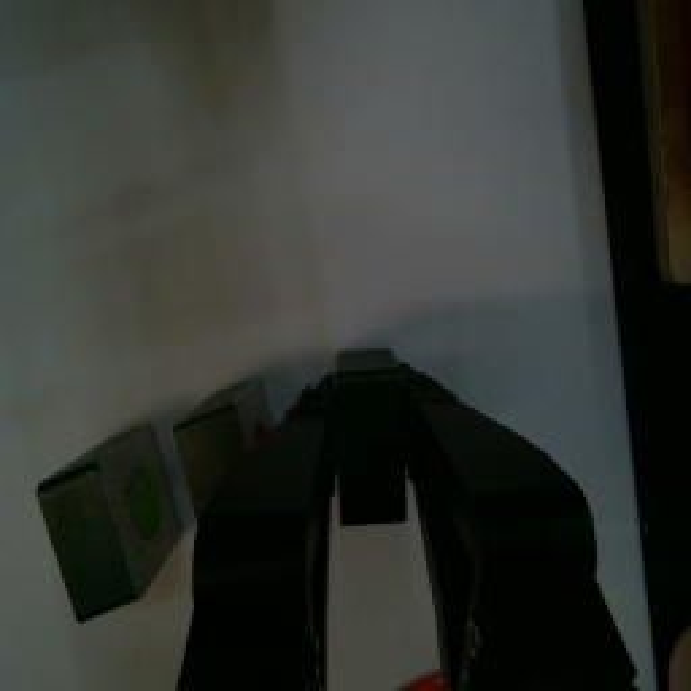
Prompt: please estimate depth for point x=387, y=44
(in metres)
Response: 0.158 m

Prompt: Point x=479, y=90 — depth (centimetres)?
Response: 16.0 cm

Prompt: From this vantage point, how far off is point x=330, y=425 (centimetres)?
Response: 11.1 cm

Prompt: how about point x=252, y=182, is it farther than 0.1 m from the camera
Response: yes

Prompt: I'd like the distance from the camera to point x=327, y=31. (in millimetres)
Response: 158 mm

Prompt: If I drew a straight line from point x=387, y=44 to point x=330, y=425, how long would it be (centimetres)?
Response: 11.3 cm

